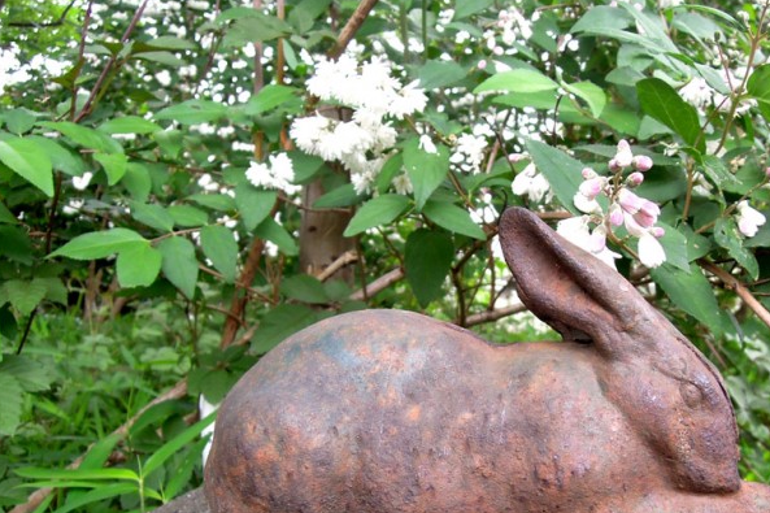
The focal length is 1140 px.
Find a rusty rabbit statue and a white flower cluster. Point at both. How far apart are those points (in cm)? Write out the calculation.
Rusty rabbit statue: pixel (486, 434), depth ~ 52.4 cm
White flower cluster: pixel (365, 117), depth ~ 64.6 cm
Offset in the image plane ~ 18.2 cm
Depth offset = 64.6 - 52.4 = 12.2 cm
Total distance = sqrt(offset in the image plane**2 + depth offset**2) = sqrt(18.2**2 + 12.2**2) = 21.9 cm
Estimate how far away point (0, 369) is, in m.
0.710
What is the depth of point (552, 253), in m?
0.536
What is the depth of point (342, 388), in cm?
52.9
